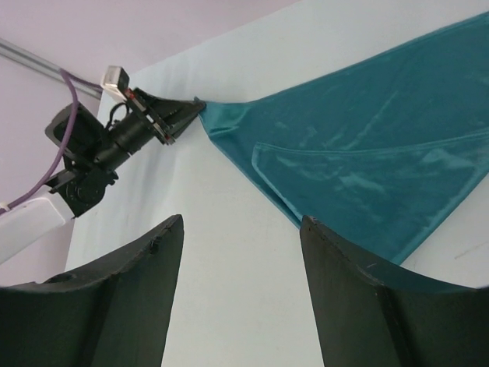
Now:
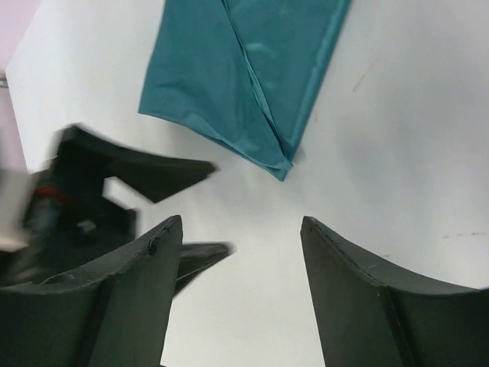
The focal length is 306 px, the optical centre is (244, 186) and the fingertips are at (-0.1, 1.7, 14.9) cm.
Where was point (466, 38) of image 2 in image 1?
out of view
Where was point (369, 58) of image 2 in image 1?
[474, 241]
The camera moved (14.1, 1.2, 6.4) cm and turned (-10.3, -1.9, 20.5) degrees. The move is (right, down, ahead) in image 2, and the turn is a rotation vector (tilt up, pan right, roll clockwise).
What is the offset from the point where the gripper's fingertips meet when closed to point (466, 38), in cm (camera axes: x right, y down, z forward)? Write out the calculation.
Match in image 1: out of view, so can't triangulate
Estimated depth ≈ 19.0 cm
Right of the camera ≈ 14.0 cm
Down from the camera ≈ -9.3 cm
Offset = (right, down, depth) - fingertips = (14.0, -9.3, 19.0) - (-0.1, 1.7, 14.9) = (14.1, -11.0, 4.1) cm
Would the fingertips close on that exact spot? no
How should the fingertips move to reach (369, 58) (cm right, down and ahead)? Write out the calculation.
Match in image 1: (474, 241)
Lens distortion: small
With the camera's turn undone = (474, 241) rotated by (10.3, 1.9, -20.5) degrees = (487, 99)
Parallax in x = 487 - 369 = 118 px
Pixels from centre = 487 - 244 = 243 px
Depth = (focal length × move right - pixels from centre × move ahead) / parallax = (306 × 14.1 - 243 × 6.4) / 118 = (4314.6 - 1555.2) / 118 = 2759.4 / 118 = 23.4 cm
Right of the camera ≈ 9.7 cm
Down from the camera ≈ -9.8 cm
Offset = (right, down, depth) - fingertips = (9.7, -9.8, 23.4) - (-0.1, 1.7, 14.9) = (9.8, -11.5, 8.5) cm
Would the fingertips close on that exact spot? no
